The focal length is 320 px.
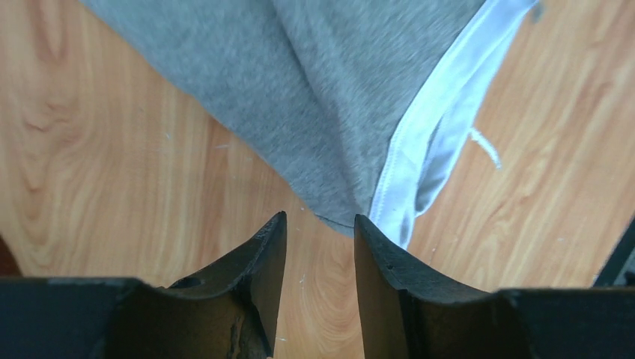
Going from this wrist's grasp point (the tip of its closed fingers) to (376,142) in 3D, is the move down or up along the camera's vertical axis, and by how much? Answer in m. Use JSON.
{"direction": "up", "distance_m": 0.039}

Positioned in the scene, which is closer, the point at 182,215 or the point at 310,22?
the point at 310,22

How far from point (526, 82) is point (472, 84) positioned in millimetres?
36

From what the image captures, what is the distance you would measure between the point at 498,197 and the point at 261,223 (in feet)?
0.49

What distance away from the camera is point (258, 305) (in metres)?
0.08

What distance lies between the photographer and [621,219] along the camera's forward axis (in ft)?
0.68

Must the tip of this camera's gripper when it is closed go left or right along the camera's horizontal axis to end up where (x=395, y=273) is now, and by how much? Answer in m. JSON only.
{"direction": "right", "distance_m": 0.020}

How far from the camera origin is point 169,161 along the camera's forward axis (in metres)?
0.19

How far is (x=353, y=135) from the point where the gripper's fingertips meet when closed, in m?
0.05

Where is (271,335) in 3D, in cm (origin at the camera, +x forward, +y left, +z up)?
(10.4, 1.7, -4.9)

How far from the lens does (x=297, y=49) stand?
6.15 inches

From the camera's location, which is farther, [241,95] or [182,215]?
[182,215]

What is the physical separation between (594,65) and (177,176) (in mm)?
247

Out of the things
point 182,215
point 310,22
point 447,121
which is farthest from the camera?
point 182,215

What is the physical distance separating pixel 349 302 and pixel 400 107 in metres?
0.14

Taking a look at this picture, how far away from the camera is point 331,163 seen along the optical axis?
7.05 inches

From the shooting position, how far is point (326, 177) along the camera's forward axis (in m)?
0.18

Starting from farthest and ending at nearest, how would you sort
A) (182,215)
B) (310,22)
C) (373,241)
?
(182,215) > (310,22) > (373,241)

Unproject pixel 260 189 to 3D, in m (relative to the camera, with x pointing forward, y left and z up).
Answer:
(0.200, 0.039, -0.004)

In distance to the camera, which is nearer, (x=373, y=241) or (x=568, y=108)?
(x=373, y=241)

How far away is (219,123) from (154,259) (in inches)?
4.16

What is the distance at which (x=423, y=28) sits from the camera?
15.8 centimetres

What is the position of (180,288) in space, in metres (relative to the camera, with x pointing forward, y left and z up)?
(0.067, 0.030, -0.022)

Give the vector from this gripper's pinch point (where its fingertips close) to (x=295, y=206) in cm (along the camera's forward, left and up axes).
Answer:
(5.4, 1.6, 0.3)

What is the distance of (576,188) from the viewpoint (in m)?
0.20

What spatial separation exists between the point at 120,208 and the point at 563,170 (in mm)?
277

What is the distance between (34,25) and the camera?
6.63 inches
